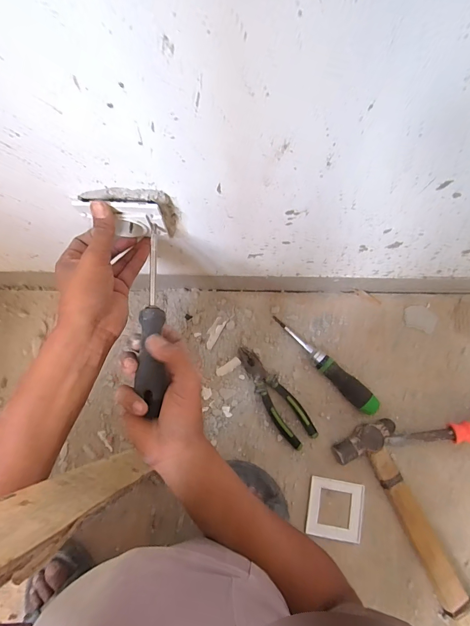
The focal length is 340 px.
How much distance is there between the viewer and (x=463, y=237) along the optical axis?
1.301 feet

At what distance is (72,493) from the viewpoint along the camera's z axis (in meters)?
0.289

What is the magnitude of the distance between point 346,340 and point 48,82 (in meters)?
0.540

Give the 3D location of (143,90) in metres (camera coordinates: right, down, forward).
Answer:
(-0.057, -0.138, 0.210)

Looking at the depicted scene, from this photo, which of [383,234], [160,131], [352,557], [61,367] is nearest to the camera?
[160,131]

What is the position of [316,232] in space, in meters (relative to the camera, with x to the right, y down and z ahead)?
(0.094, -0.093, 0.393)

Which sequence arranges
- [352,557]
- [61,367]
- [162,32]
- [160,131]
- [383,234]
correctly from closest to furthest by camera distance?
[162,32], [160,131], [61,367], [383,234], [352,557]

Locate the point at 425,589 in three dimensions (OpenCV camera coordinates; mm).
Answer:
(289, 420, 510)

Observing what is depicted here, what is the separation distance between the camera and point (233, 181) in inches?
11.82

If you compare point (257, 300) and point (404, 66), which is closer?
point (404, 66)

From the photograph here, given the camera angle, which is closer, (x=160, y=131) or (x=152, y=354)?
(x=160, y=131)

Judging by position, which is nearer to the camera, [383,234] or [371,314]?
[383,234]

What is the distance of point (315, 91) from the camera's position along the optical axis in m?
0.208

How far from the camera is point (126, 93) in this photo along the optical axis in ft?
0.698

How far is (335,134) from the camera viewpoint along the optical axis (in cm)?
24.3

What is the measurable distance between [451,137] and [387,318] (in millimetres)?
404

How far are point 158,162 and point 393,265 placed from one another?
365mm

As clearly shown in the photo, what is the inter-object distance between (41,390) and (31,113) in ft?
0.699

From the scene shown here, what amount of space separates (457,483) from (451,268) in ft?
1.150

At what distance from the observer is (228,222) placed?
14.67 inches

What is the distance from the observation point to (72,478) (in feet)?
1.059

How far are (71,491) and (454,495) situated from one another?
58.0 centimetres

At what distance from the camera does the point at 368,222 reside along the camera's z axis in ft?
1.204
